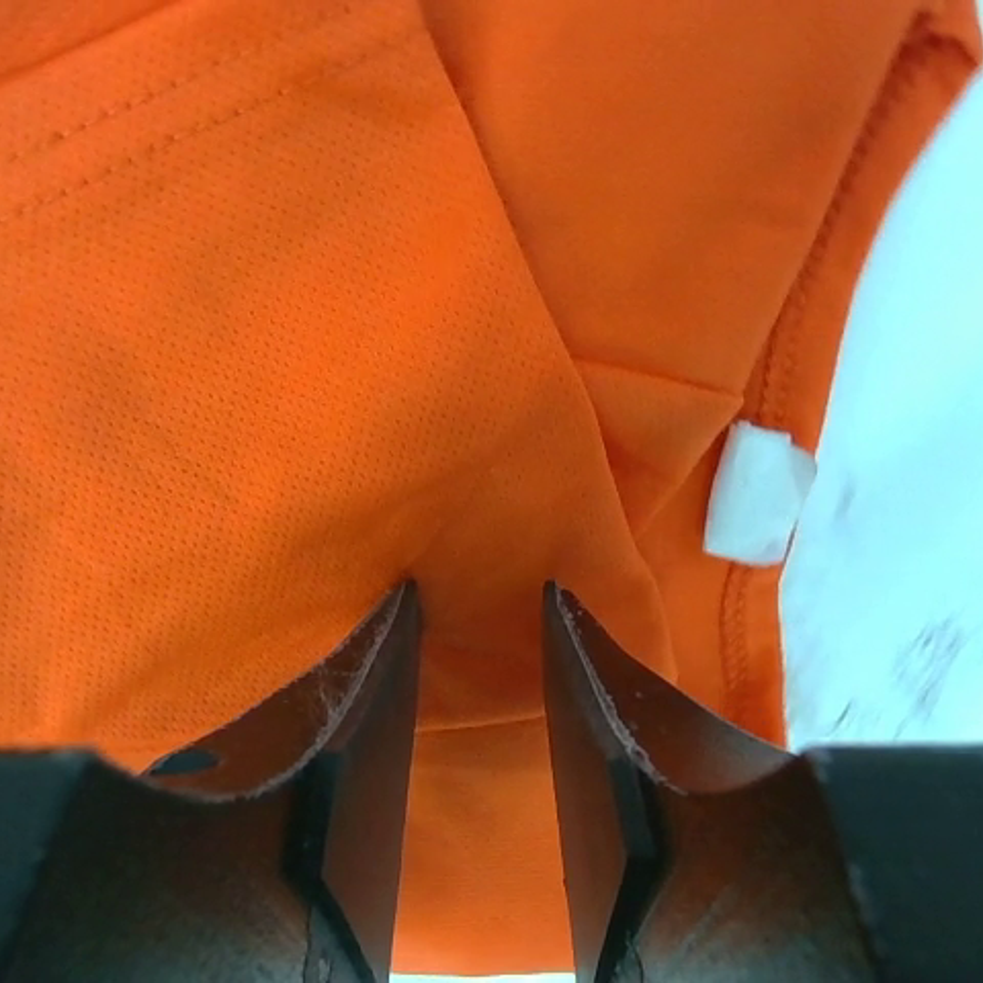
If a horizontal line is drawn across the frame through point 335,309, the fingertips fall below it.
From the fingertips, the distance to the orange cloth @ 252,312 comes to 0.065 metres.
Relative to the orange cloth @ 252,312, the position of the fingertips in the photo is lower.
